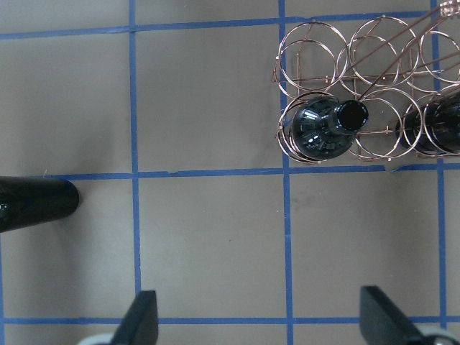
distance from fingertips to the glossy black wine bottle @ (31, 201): 15.2in.
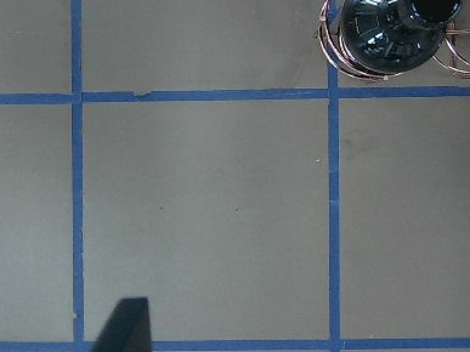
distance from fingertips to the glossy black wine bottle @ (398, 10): 7.3in.
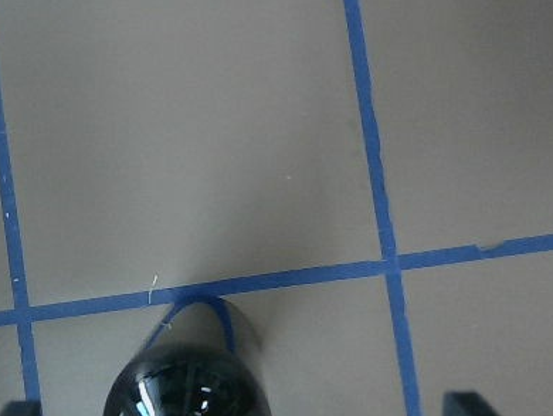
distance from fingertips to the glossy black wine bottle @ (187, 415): 4.1in.
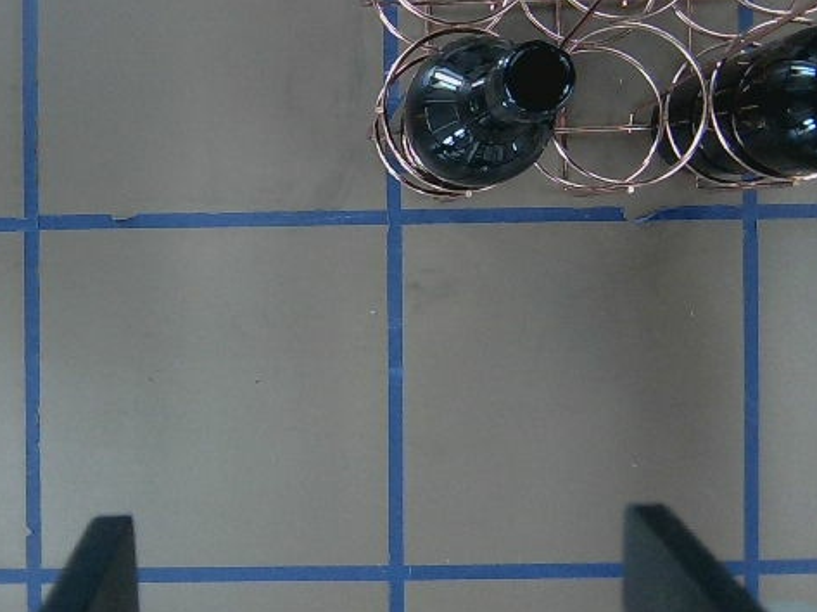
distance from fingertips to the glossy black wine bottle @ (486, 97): 7.7in.
